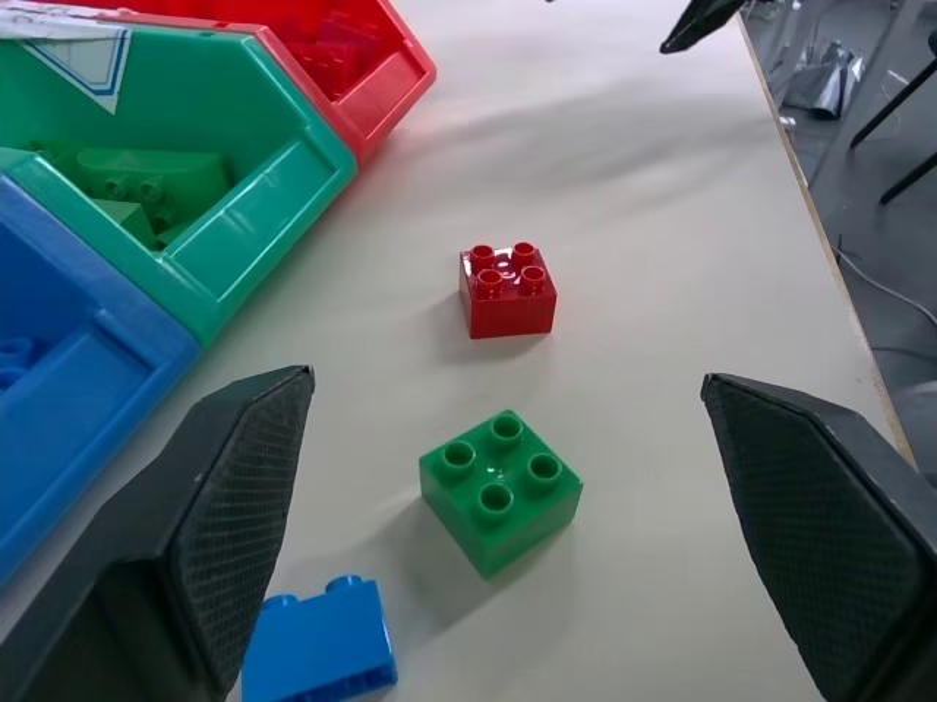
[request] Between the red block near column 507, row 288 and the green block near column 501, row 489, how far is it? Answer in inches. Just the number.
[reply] 3.5
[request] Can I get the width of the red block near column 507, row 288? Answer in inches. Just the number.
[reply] 1.3
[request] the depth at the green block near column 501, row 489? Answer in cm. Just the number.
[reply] 14.5
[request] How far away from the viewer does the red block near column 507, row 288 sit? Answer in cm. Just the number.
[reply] 21.2
